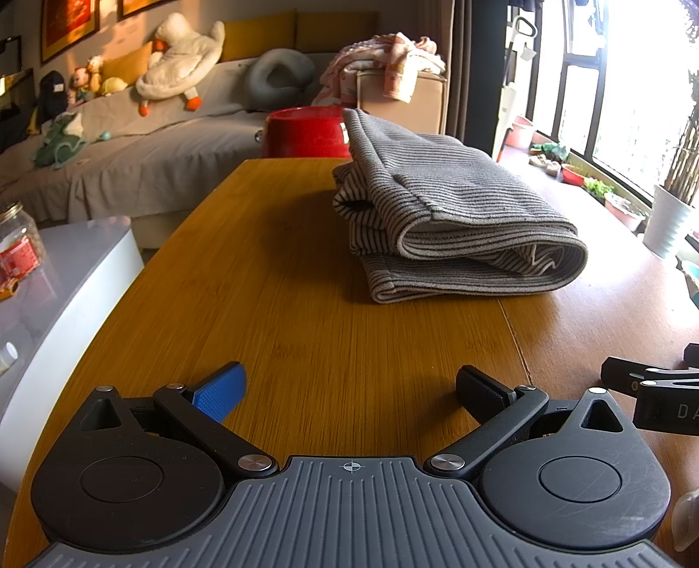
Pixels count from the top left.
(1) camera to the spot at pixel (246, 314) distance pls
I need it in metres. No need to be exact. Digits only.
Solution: 0.19
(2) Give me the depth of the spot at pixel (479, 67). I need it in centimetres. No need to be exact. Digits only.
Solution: 102
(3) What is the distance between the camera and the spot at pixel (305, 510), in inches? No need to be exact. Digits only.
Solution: 2
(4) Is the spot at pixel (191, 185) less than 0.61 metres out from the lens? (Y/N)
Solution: N
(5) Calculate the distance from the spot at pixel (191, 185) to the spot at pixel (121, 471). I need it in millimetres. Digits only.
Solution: 1062
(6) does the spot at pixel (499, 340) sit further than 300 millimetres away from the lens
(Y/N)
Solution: N
